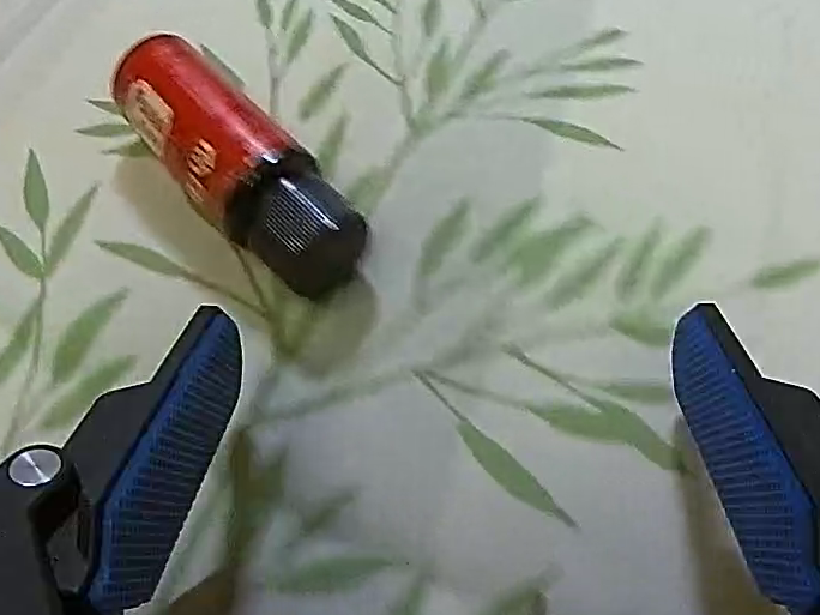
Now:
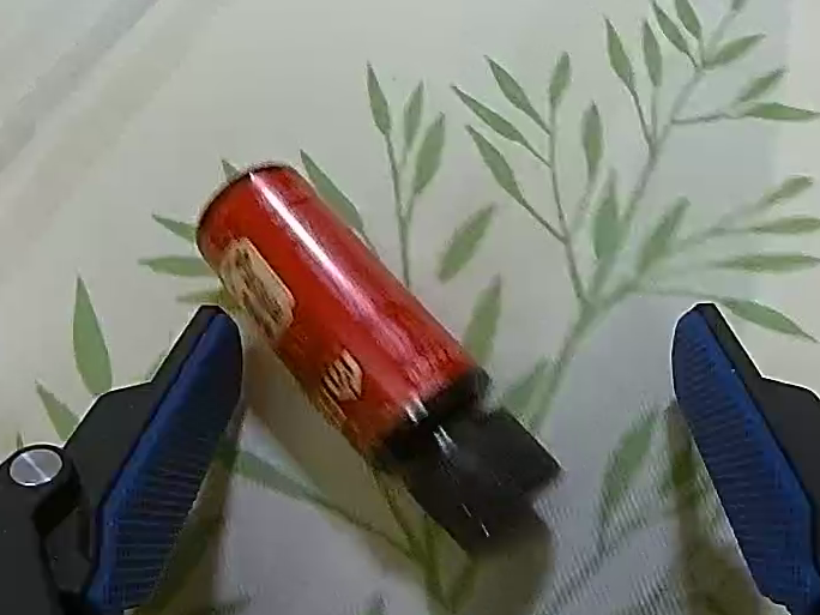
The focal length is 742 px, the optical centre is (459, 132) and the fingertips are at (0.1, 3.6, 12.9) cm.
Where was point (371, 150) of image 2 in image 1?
[253, 38]
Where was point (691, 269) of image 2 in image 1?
[508, 98]
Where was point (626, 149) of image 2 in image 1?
[459, 19]
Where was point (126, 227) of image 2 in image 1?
[67, 113]
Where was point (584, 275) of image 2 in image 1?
[415, 107]
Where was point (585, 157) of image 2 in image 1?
[423, 27]
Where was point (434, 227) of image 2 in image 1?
[298, 83]
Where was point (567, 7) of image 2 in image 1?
out of view
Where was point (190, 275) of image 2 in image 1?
[111, 134]
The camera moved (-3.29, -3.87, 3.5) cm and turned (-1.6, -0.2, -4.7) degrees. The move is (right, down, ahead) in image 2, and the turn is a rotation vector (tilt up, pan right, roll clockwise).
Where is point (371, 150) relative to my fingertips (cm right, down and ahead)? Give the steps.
In image 1: (253, 38)
Lens distortion: small
Corrected for the turn = (253, 38) rotated by (1.6, 0.2, 4.7) degrees = (264, 0)
Parallax in y = 0 - 150 = -150 px
Pixels from centre = 0 - 132 = -132 px
Depth = (focal length * move down - pixels from centre * move ahead) / parallax = (742 * (-3.87) - (-132) * 3.5) / (-150) = (-2871.54 - (-462)) / (-150) = -2409.54 / (-150) = 16.1 cm
Right of the camera = (x - centre x) * depth / focal length = (371 - 459) * 16.1 / 742 = -1.9 cm
Down from the camera = (y - centre y) * depth / focal length = (150 - 132) * 16.1 / 742 = 0.4 cm
From the fingertips = (right, down, depth) - fingertips = (-1.9, 0.4, 16.1) - (0.1, 3.6, 12.9) = (-2.0, -3.2, 3.2) cm
If I closed now, would that point be between the fingertips? no
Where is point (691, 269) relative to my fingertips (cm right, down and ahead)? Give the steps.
In image 1: (508, 98)
Lens distortion: small
Corrected for the turn = (508, 98) rotated by (1.6, 0.2, 4.7) degrees = (514, 81)
Parallax in y = 81 - 269 = -188 px
Pixels from centre = 81 - 132 = -51 px
Depth = (focal length * move down - pixels from centre * move ahead) / parallax = (742 * (-3.87) - (-51) * 3.5) / (-188) = (-2871.54 - (-178.5)) / (-188) = -2693.04 / (-188) = 14.3 cm
Right of the camera ≈ 4.7 cm
Down from the camera ≈ 2.8 cm
From the fingertips = (right, down, depth) - fingertips = (4.7, 2.8, 14.3) - (0.1, 3.6, 12.9) = (4.6, -0.8, 1.4) cm
If I closed now, would that point be between the fingertips? no
